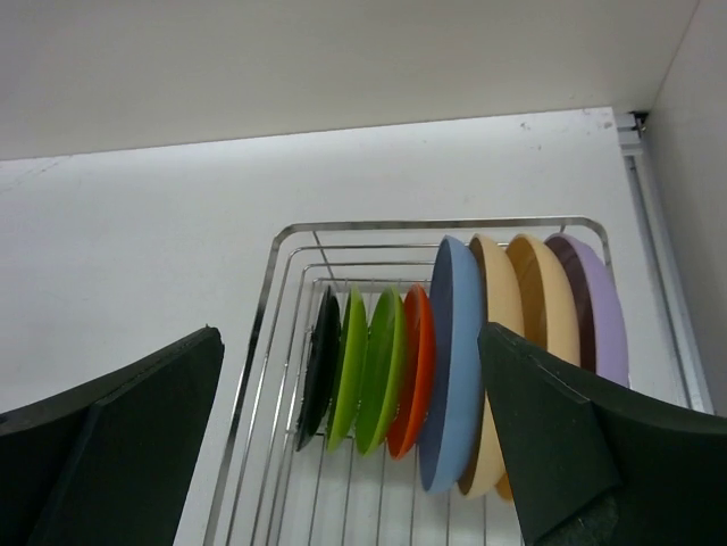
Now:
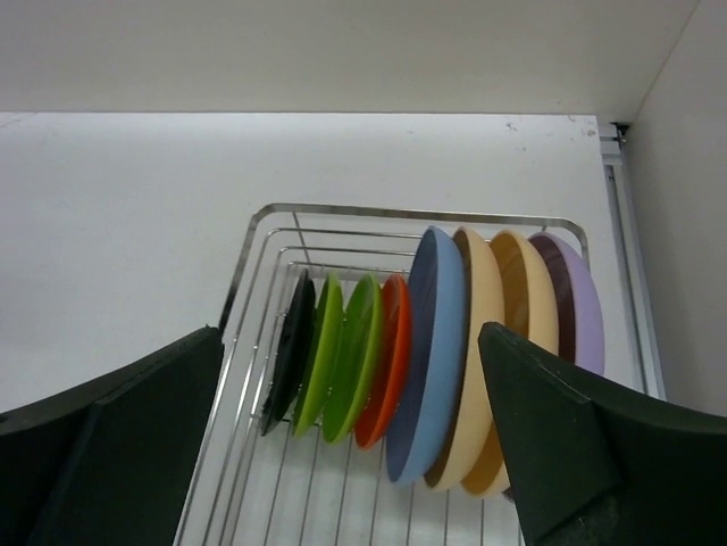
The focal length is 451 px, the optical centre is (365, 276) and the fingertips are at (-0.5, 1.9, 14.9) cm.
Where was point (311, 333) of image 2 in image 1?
[337, 347]
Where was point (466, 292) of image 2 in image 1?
[483, 299]
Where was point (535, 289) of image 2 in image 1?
[551, 292]
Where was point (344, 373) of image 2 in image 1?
[372, 385]
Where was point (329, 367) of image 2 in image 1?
[357, 380]
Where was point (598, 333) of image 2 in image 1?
[618, 333]
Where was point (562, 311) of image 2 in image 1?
[584, 312]
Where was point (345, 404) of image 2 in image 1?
[375, 414]
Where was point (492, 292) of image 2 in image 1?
[508, 298]
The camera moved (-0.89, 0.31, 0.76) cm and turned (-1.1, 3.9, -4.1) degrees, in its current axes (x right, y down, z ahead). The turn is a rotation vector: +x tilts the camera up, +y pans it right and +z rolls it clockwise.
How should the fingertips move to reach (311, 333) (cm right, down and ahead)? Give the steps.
Match in image 1: (337, 347)
Lens distortion: small
Without the rotation = (337, 347) rotated by (1.1, -3.9, 4.1) degrees = (301, 335)
Disparity in x = 301 − 311 = -10 px
Pixels from centre = 301 − 365 = -64 px
Depth = (focal length × move right − pixels from centre × move ahead) ÷ disparity = (451 × (-0.89) − (-64) × 0.76) ÷ (-10) = (-401.39 − (-48.64)) ÷ (-10) = -352.75 ÷ (-10) = 35.3 cm
Right of the camera = (x − centre x) × depth ÷ focal length = (311 − 365) × 35.3 ÷ 451 = -4.2 cm
Down from the camera = (y − centre y) × depth ÷ focal length = (333 − 276) × 35.3 ÷ 451 = 4.5 cm
Offset = (right, down, depth) − fingertips = (-4.2, 4.5, 35.3) − (-0.5, 1.9, 14.9) = (-3.7, 2.6, 20.4) cm
Is that point where the fingertips would close? no
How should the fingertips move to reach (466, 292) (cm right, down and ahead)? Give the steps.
Match in image 1: (483, 299)
Lens distortion: small
Without the rotation = (483, 299) rotated by (1.1, -3.9, 4.1) degrees = (449, 297)
Disparity in x = 449 − 466 = -17 px
Pixels from centre = 449 − 365 = 84 px
Depth = (focal length × move right − pixels from centre × move ahead) ÷ disparity = (451 × (-0.89) − 84 × 0.76) ÷ (-17) = (-401.39 − 63.84) ÷ (-17) = -465.23 ÷ (-17) = 27.4 cm
Right of the camera = (x − centre x) × depth ÷ focal length = (466 − 365) × 27.4 ÷ 451 = 6.1 cm
Down from the camera = (y − centre y) × depth ÷ focal length = (292 − 276) × 27.4 ÷ 451 = 1.0 cm
Offset = (right, down, depth) − fingertips = (6.1, 1.0, 27.4) − (-0.5, 1.9, 14.9) = (6.6, -0.9, 12.5) cm
Is that point where the fingertips would close? no
